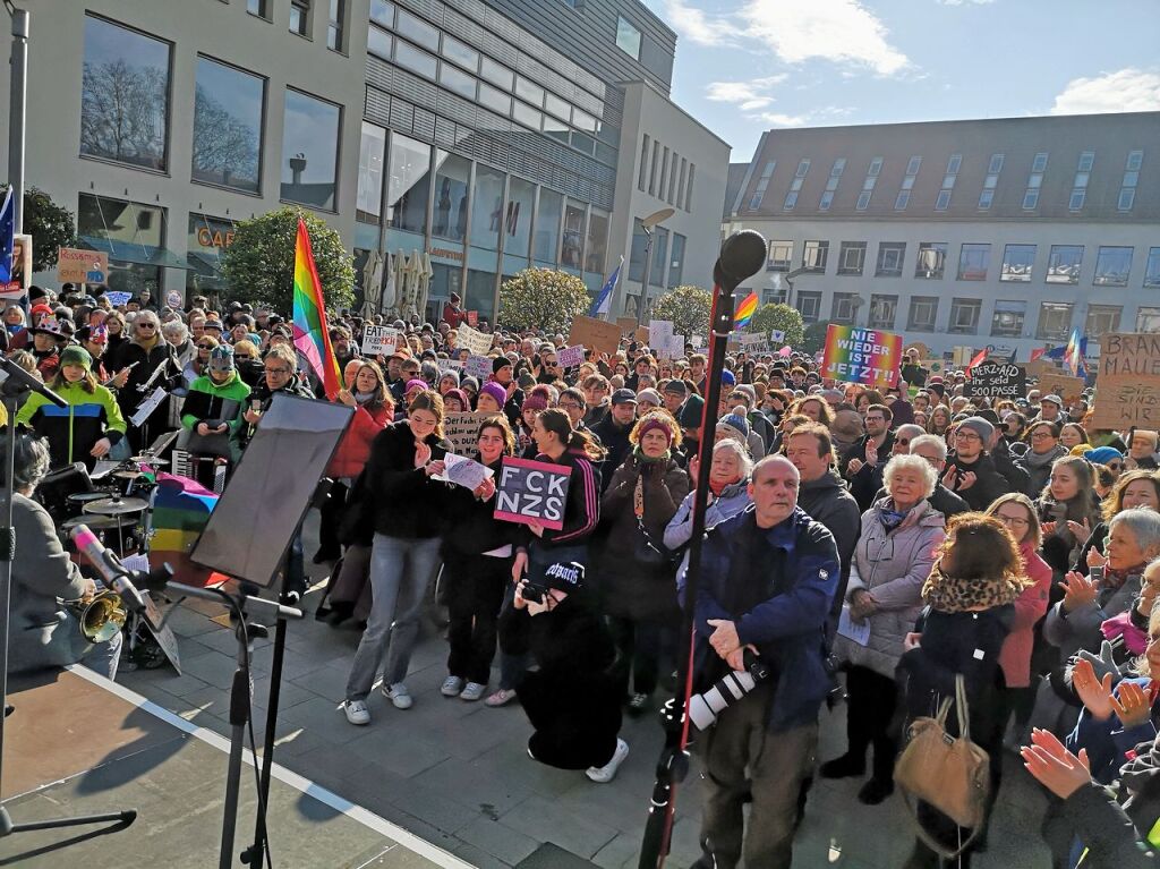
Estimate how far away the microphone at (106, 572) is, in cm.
235.7
